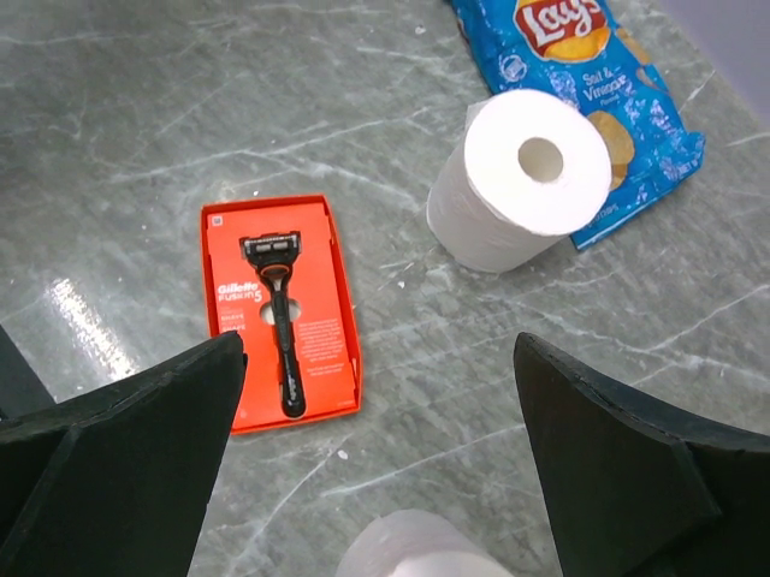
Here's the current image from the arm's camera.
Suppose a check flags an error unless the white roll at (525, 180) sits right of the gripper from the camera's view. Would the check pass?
Yes

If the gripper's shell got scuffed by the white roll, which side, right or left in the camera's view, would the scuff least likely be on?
Left

